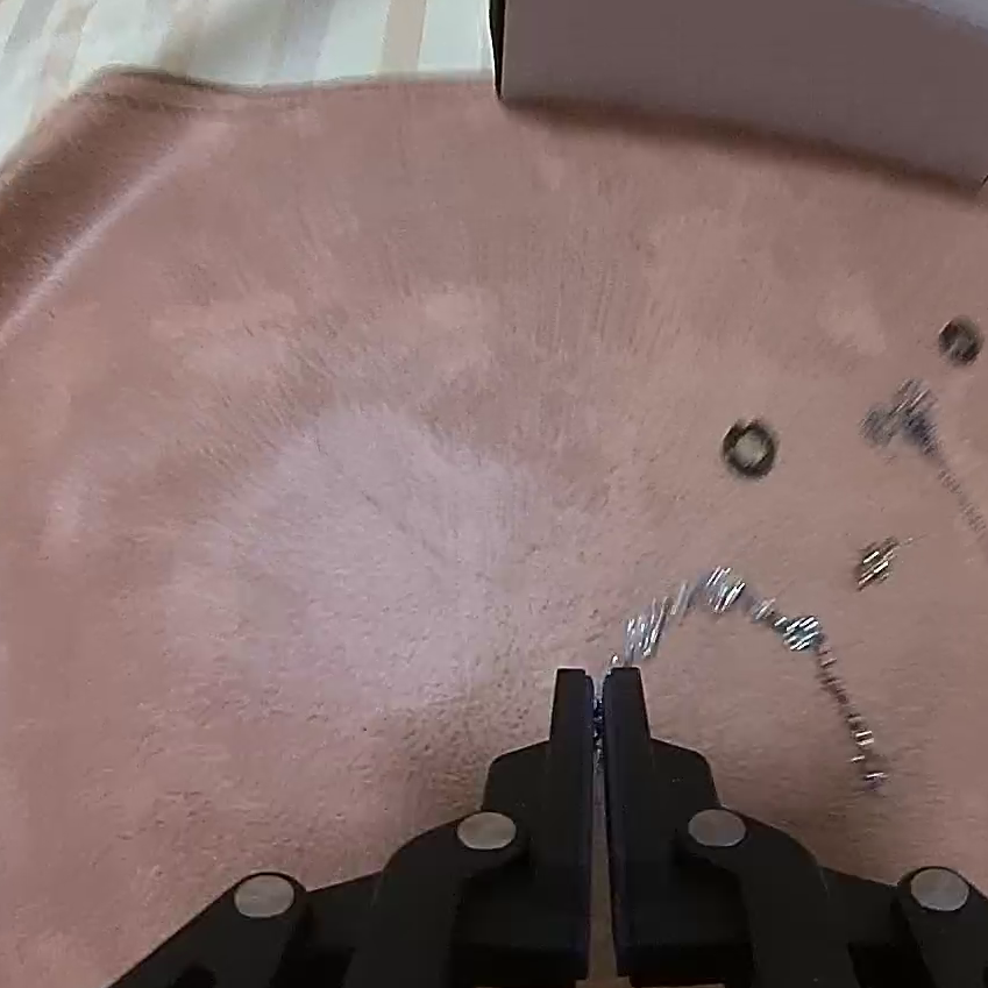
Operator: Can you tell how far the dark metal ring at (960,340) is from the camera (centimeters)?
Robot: 19.9 cm
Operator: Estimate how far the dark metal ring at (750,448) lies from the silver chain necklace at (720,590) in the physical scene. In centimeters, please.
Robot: 3.8 cm
